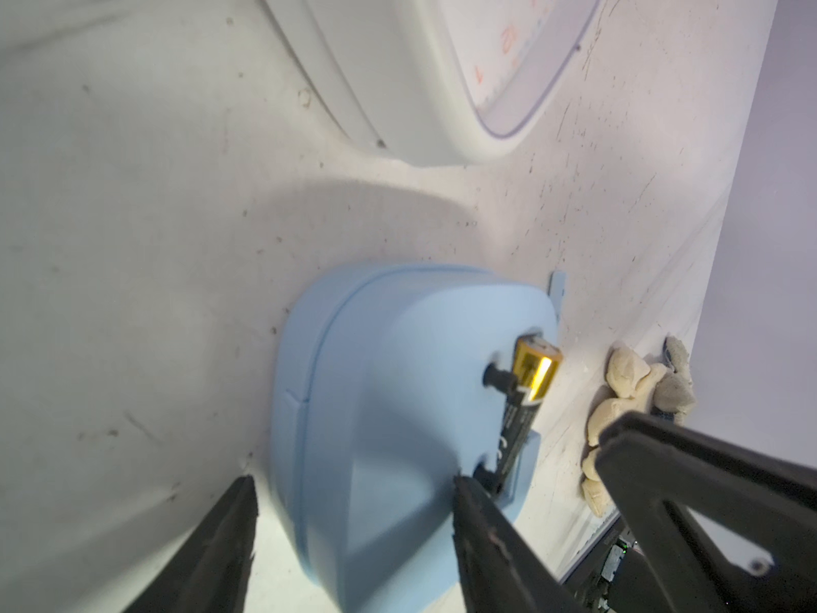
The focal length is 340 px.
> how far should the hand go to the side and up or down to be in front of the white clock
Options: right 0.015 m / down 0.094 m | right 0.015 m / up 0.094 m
right 0.015 m / up 0.094 m
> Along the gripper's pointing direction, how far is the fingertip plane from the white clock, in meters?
0.014 m
